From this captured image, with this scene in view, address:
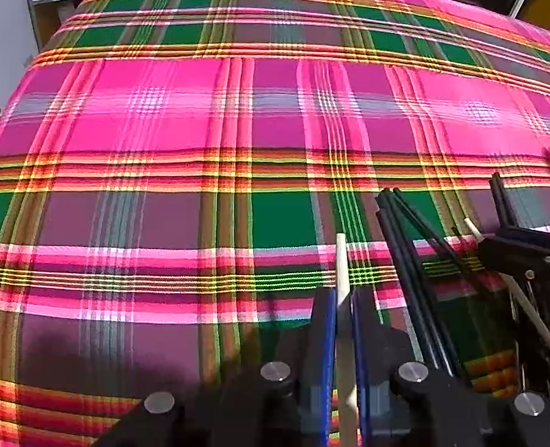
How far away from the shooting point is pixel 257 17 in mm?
331

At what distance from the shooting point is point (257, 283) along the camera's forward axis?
188mm

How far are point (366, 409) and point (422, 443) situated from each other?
14 millimetres

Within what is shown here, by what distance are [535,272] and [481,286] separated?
0.178ft

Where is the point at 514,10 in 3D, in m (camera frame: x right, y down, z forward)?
(0.852, -0.796, 1.009)

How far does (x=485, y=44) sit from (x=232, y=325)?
0.436 metres

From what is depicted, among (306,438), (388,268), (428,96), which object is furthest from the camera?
(428,96)

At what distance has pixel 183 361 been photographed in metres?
0.164

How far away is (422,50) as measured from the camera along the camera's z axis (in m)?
0.326

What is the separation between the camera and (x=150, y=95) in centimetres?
25.4

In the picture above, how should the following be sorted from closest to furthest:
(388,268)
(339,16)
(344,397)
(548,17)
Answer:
(344,397) < (388,268) < (339,16) < (548,17)

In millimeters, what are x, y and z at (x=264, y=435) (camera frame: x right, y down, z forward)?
(-4, 43, 68)

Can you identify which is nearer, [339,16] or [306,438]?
[306,438]

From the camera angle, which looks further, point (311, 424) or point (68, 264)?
point (68, 264)

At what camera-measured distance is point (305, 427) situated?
0.072 m

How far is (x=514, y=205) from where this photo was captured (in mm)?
228

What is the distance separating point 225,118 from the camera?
0.247m

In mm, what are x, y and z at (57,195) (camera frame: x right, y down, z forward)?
(-135, -15, 202)

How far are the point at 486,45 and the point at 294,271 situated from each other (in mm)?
390

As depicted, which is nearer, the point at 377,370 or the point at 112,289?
the point at 377,370

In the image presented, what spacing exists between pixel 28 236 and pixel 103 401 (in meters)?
0.103

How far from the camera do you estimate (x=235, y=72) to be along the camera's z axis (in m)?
0.276

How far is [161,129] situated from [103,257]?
9.5cm
